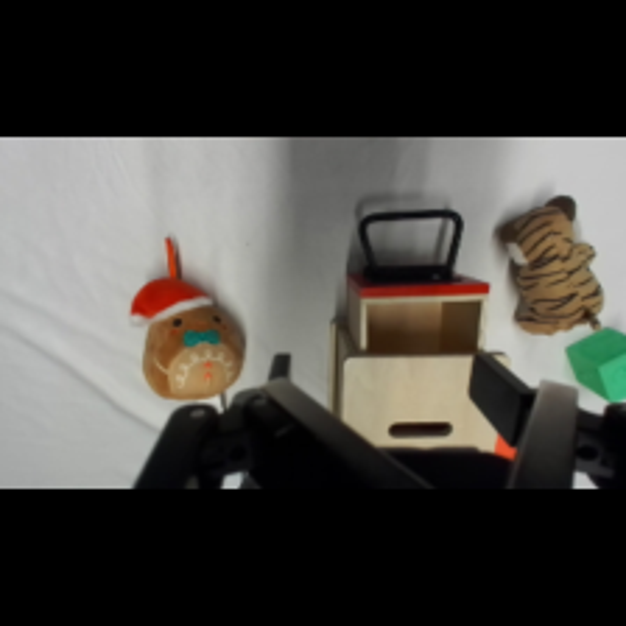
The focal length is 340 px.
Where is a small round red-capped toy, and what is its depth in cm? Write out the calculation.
Location: (194, 350)
Opposite edges: (142, 291), (221, 392)
Apparent size = sqrt((221 - 142)^2 + (392 - 291)^2) = 128 px
Real size ≈ 13.0 cm
Distance = focal length * real size / apparent size = 340 * 13.0 / 128 = 34.5 cm
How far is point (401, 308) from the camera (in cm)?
40.6
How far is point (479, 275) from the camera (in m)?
0.405
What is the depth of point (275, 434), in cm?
9.5
